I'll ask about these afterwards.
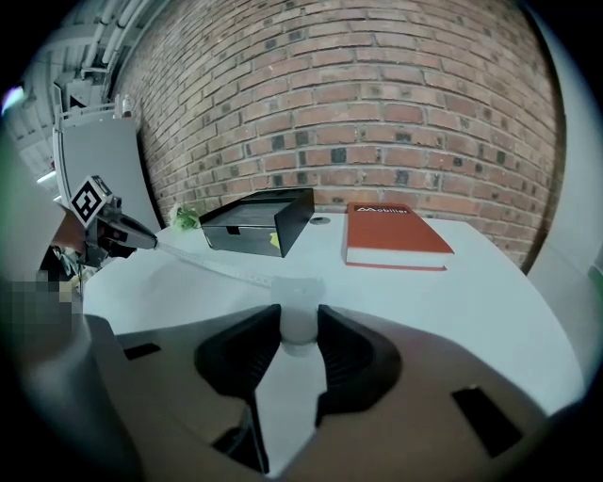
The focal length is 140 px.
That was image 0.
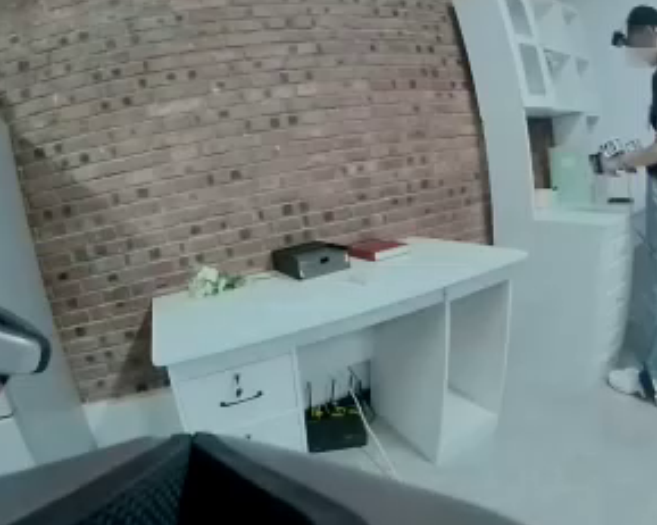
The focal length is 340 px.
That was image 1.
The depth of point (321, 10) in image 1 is 136 centimeters.
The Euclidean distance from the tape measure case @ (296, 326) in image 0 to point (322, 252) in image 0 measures 17 centimeters.
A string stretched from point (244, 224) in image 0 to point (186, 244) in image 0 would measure 26 centimeters.
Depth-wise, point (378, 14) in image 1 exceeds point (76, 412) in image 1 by 53 centimeters.
